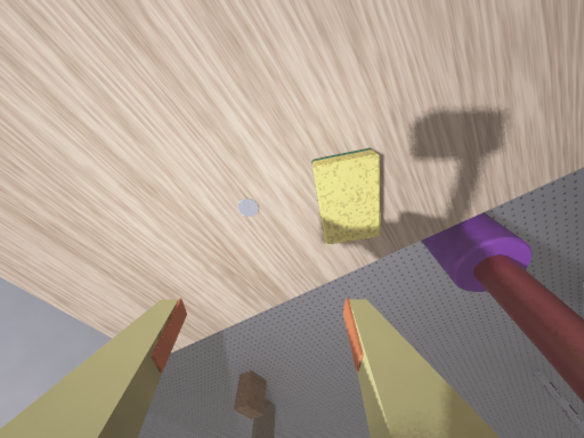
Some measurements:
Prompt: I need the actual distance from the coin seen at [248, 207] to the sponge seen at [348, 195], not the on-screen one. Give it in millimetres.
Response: 110 mm

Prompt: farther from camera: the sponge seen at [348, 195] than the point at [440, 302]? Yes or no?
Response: no

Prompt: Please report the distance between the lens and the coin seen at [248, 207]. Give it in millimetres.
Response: 261 mm

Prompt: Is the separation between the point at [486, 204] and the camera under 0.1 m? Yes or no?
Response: no

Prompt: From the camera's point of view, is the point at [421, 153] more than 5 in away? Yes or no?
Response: yes

